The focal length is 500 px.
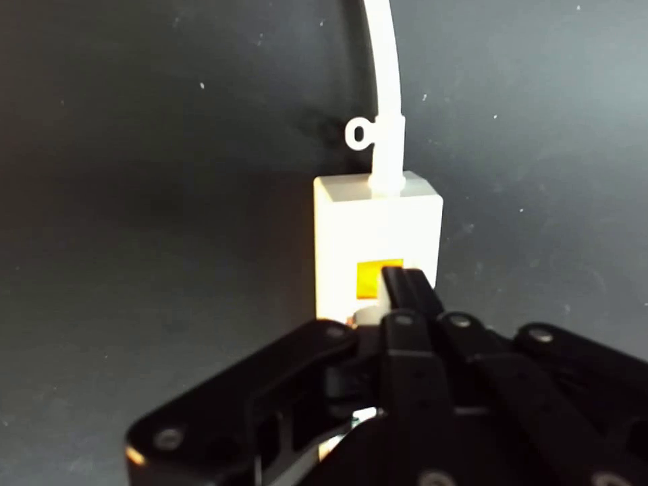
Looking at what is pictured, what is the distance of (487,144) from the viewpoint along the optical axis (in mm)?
242

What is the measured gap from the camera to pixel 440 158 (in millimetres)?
241

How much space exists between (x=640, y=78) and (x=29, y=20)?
270 mm

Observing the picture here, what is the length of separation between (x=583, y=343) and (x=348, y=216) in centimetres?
10.6

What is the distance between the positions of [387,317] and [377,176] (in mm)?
98

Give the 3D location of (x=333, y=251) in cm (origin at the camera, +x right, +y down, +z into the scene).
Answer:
(0.4, 0.4, 21.2)

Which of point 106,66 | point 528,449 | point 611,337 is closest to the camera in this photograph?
point 528,449

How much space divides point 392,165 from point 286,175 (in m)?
0.051

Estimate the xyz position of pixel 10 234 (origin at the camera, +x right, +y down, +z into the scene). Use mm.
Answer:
(-142, -4, 223)

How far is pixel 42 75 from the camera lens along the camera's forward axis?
0.199 metres

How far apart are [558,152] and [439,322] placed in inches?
6.40

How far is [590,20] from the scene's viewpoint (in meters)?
0.225

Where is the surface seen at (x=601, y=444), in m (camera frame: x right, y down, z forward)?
(0.043, 0.031, 0.077)

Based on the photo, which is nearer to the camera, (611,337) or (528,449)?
(528,449)

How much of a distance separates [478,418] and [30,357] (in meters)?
0.238

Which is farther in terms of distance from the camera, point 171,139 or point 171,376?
point 171,376

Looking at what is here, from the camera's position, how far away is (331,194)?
212 millimetres

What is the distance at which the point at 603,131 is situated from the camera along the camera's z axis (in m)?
0.249

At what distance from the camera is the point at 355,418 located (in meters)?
0.127

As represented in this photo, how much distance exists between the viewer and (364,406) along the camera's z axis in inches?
4.96

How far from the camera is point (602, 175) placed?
0.259m

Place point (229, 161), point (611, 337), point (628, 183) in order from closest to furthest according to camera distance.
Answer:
point (229, 161) → point (628, 183) → point (611, 337)

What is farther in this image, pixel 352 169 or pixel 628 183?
pixel 628 183
